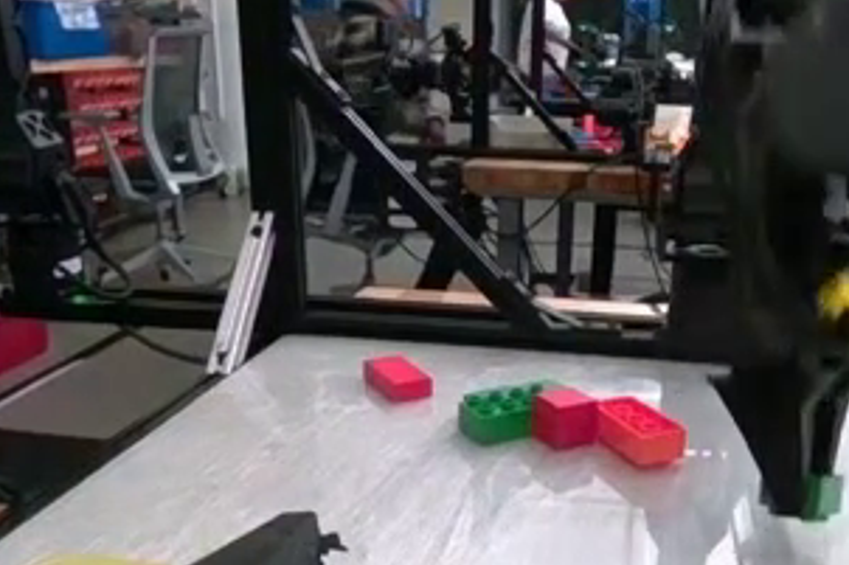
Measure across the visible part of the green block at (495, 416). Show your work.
Real span ≈ 5.0 cm
Edges: (458, 422), (533, 410)
Span in pixels = sqrt((533 - 458)^2 + (422 - 410)^2) = 76 px
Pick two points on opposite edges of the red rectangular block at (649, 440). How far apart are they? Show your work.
Real span ≈ 5.8 cm
Edges: (600, 411), (677, 456)
Span in pixels = sqrt((677 - 600)^2 + (456 - 411)^2) = 89 px
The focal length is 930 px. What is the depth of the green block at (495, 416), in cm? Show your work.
Depth = focal length * real span / span in pixels = 930 * 5.0 / 76 = 61.2 cm
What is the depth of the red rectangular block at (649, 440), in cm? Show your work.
Depth = focal length * real span / span in pixels = 930 * 5.8 / 89 = 60.6 cm
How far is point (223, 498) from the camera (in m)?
0.52
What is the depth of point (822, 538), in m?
0.49
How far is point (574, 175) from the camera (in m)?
2.07
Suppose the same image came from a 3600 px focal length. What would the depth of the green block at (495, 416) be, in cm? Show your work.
Depth = focal length * real span / span in pixels = 3600 * 5.0 / 76 = 236.8 cm
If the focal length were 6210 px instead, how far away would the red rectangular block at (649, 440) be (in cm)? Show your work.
Depth = focal length * real span / span in pixels = 6210 * 5.8 / 89 = 404.7 cm
